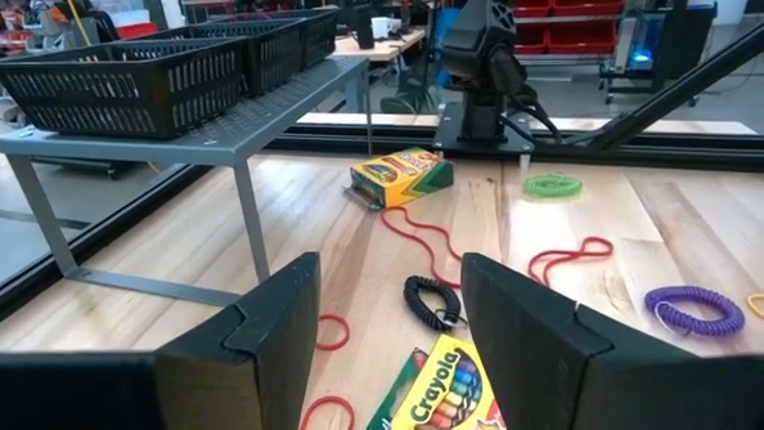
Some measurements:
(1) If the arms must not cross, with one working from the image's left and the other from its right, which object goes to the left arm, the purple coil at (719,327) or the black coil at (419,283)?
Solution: the black coil
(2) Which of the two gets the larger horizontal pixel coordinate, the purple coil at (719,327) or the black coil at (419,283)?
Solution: the purple coil
